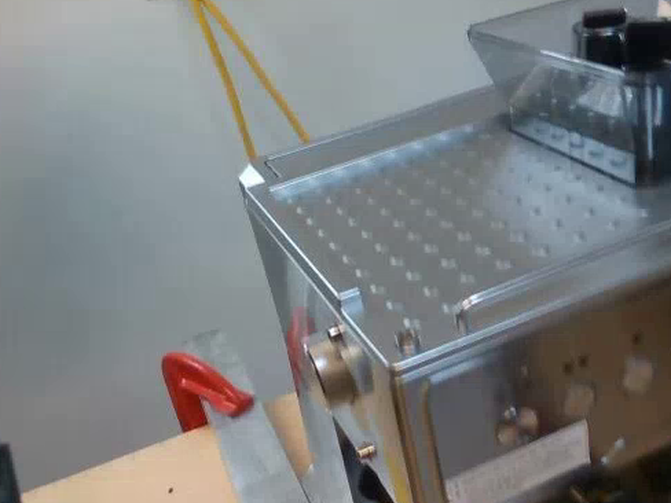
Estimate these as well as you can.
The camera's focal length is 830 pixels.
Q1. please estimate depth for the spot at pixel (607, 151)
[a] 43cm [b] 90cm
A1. a

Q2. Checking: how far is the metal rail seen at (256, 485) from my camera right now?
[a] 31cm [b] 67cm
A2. b

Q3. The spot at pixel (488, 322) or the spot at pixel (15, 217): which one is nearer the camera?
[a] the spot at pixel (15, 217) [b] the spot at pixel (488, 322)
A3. b

